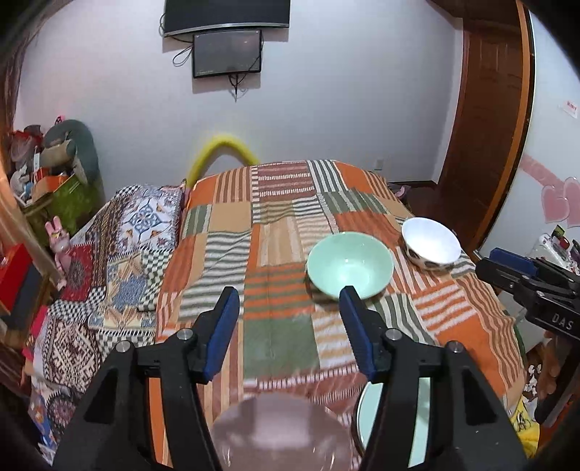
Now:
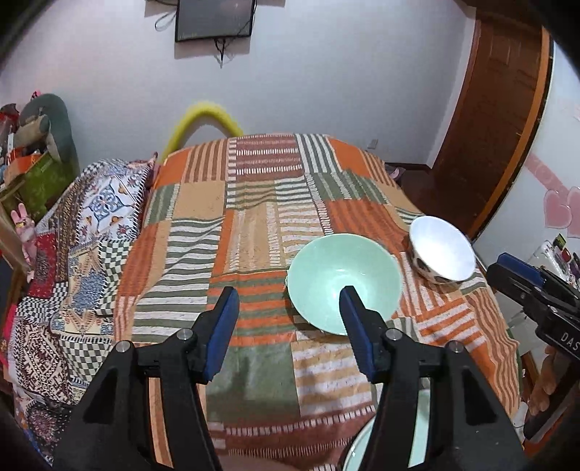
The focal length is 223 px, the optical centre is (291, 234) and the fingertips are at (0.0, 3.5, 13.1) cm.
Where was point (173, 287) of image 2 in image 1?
[214, 280]
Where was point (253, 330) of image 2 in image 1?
[281, 306]
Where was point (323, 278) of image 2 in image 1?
[335, 264]
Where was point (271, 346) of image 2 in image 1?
[296, 316]
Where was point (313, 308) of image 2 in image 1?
[328, 284]
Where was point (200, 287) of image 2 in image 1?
[238, 278]
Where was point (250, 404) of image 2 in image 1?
[278, 362]
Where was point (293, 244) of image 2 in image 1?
[310, 245]
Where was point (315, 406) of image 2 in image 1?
[332, 359]
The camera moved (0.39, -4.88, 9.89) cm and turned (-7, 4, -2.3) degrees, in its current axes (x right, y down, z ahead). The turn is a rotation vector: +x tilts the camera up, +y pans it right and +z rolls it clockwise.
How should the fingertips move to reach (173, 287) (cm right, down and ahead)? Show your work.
Same point in image 1: (214, 280)
Lens distortion: too large to triangulate
Estimated depth ≈ 29.7 cm
Right of the camera ≈ -17.8 cm
Down from the camera ≈ 8.0 cm
Offset = (right, down, depth) − fingertips = (-17.8, 8.0, 29.7) − (0.0, 3.5, 13.1) = (-17.8, 4.5, 16.6) cm
Is that point where the fingertips would close? no
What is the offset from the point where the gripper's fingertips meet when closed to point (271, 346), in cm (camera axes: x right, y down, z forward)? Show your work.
Same point in image 1: (296, 316)
Lens distortion: too large to triangulate
Estimated depth ≈ 24.5 cm
Right of the camera ≈ -2.3 cm
Down from the camera ≈ 13.5 cm
Offset = (right, down, depth) − fingertips = (-2.3, 13.5, 24.5) − (0.0, 3.5, 13.1) = (-2.3, 10.0, 11.4) cm
Is that point where the fingertips would close? no
